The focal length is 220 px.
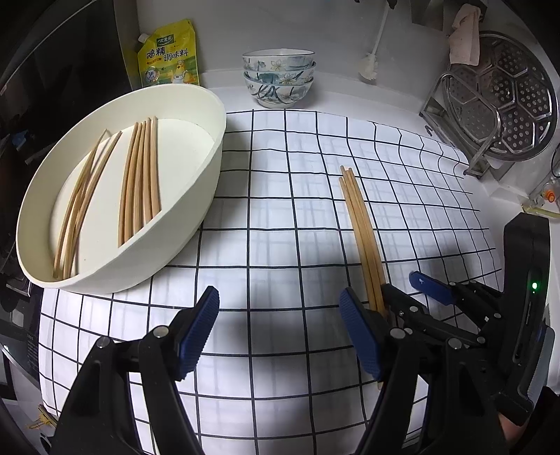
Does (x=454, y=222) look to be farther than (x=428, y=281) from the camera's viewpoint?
Yes

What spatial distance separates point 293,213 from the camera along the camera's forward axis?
0.22 m

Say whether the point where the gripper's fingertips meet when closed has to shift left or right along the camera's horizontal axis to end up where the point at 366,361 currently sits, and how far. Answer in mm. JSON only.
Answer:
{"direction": "right", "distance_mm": 36}

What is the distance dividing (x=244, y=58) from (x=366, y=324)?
36.2 centimetres

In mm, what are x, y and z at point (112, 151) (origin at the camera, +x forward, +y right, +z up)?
(223, -243, 121)

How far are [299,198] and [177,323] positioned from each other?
7.29 inches

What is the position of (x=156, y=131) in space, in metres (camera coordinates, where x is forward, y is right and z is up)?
(0.245, -0.178, 0.149)

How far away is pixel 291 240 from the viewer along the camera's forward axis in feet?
0.69

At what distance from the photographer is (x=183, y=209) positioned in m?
0.14

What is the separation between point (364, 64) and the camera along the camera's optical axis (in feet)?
1.06

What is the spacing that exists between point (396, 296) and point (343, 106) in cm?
37.3

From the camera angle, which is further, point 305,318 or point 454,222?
point 454,222

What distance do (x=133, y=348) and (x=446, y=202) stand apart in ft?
1.28

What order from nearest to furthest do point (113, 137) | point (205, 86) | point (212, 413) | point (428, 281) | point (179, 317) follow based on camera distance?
point (179, 317)
point (212, 413)
point (428, 281)
point (113, 137)
point (205, 86)

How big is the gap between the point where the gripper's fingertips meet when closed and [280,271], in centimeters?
6.4

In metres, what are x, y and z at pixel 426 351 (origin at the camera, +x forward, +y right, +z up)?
(0.063, 0.061, -0.048)

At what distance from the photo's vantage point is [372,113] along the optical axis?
366 millimetres

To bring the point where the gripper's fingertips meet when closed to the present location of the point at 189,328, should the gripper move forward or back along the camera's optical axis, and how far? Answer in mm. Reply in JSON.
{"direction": "back", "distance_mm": 52}

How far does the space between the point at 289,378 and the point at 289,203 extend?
173 millimetres

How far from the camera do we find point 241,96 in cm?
34.7

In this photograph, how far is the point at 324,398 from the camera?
0.14 m

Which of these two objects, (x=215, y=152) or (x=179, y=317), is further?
(x=215, y=152)

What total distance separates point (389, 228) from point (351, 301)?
16.2 cm

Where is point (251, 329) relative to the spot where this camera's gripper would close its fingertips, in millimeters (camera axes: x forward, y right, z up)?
(35, -24, -44)

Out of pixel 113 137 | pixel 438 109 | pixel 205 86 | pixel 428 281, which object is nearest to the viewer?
pixel 428 281

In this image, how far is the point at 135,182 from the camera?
0.642ft

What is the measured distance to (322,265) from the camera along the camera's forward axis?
0.20 metres
